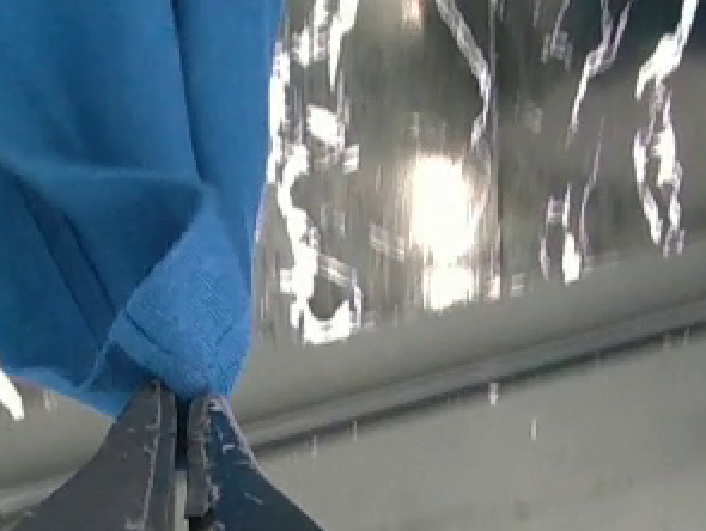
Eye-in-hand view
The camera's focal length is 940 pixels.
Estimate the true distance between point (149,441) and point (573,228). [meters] The 3D distance between point (149,441) and point (573,228) comes to 0.305 metres.
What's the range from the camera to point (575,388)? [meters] Looking through the camera, point (575,388) is about 0.414 metres away.
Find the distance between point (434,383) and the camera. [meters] Along the camera's viewing axis, point (434,383) is 0.384 metres out.
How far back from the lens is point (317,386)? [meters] From where the picture was taken, point (317,386) is about 0.362 metres away.
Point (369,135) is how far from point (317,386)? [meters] Going straight from point (317,386) to point (369,135) covers 0.097 metres.
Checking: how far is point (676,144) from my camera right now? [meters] Measured from the camera, point (676,144) is 0.402 metres away.
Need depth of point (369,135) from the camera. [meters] The camera depth at point (369,135) is 0.342 metres.
